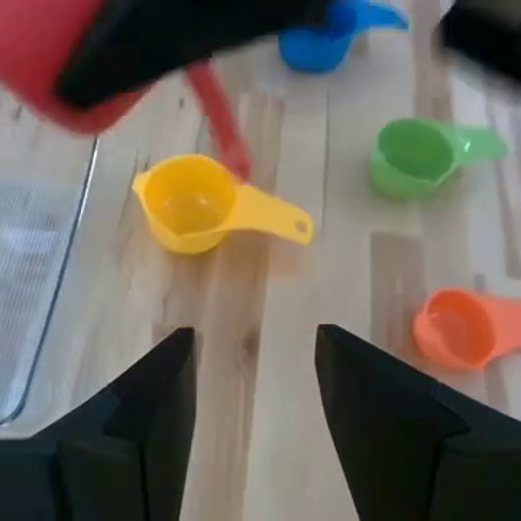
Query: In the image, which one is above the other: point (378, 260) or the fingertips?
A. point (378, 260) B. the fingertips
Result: A
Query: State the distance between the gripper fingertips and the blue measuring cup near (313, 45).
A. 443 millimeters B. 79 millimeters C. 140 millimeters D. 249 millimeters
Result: A
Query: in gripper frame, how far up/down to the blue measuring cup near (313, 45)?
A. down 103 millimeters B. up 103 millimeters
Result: B
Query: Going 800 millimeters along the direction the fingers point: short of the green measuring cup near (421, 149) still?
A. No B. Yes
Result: A
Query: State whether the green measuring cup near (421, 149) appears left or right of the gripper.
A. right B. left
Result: A
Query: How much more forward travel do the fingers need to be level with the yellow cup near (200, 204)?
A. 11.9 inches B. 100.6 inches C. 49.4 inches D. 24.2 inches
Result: A
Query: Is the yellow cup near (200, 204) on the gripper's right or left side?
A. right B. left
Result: B
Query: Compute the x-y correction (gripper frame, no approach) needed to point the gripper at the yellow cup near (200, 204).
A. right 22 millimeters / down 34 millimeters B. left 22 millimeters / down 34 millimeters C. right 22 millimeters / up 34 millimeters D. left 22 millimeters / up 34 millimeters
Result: B
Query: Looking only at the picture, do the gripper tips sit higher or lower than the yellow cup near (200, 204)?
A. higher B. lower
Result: B
